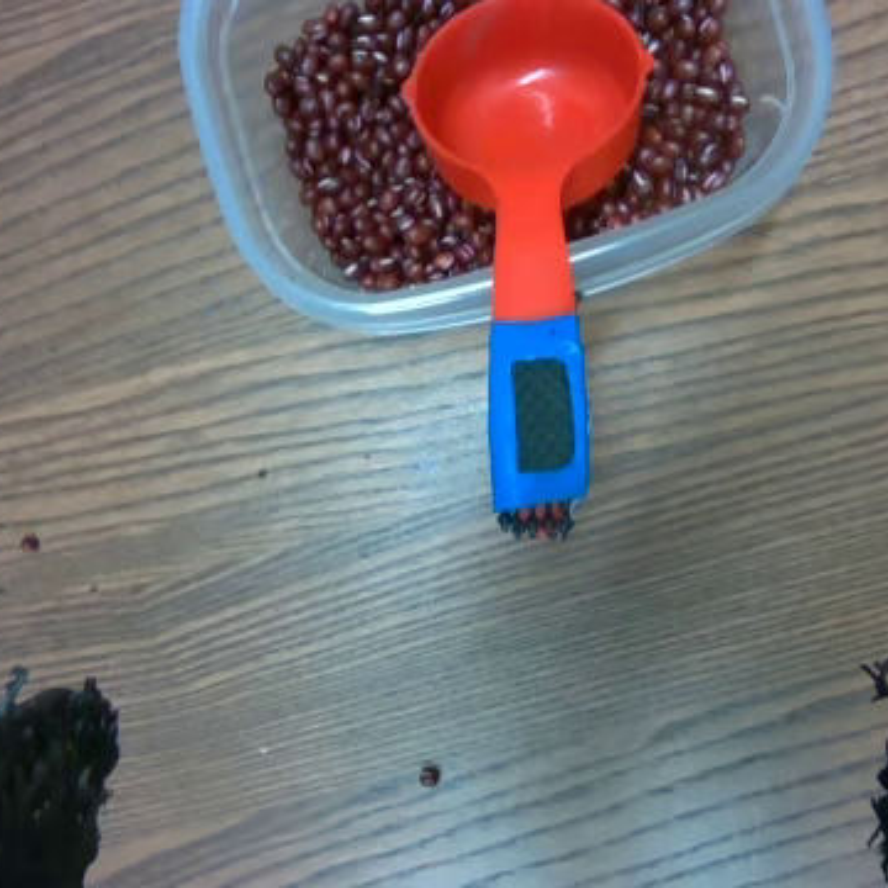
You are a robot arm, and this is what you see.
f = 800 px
**vertical offset of the bowl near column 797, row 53 from the tool axis in the end effector's frame, in cm? No need to be exact.**
8 cm up.

**Along the gripper's forward direction, how far do the fingertips have left to the bowl, in cm? No need to be exact.**
~15 cm.

**How far is the fingertip position from the scoop, in cm? No need to be exact.**
~21 cm.

**Should the end effector go left or right so it's aligned with the bowl?**
Right.

